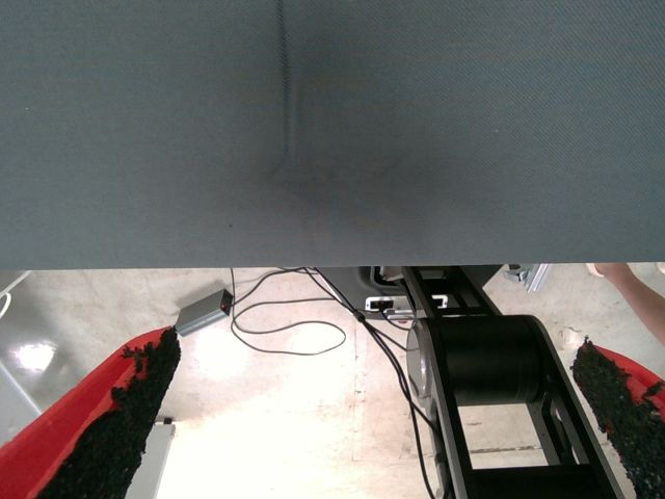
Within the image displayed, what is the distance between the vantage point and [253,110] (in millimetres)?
183

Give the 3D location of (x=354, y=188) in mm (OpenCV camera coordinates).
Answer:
(8, -34, 210)

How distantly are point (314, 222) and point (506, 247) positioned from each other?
0.376ft

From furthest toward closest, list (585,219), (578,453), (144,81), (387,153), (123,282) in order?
(123,282) > (578,453) > (585,219) > (387,153) > (144,81)

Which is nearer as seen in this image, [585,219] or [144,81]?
[144,81]

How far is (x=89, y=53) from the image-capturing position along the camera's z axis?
0.165 meters

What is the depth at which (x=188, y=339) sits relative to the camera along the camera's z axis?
1.650 metres

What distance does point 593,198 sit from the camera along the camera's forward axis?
0.220m

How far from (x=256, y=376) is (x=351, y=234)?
5.661ft

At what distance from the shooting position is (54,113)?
0.179 m

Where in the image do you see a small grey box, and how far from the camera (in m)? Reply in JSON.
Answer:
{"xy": [203, 310], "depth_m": 1.456}

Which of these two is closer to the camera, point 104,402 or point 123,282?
point 104,402

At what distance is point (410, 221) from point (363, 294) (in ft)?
2.717

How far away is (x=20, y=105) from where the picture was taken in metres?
0.176

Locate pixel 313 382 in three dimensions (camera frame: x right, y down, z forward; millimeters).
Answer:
(-120, 583, 1858)

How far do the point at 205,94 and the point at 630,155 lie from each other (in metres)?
0.211

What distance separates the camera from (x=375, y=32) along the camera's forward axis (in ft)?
0.544

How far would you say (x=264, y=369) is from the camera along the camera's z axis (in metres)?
1.785
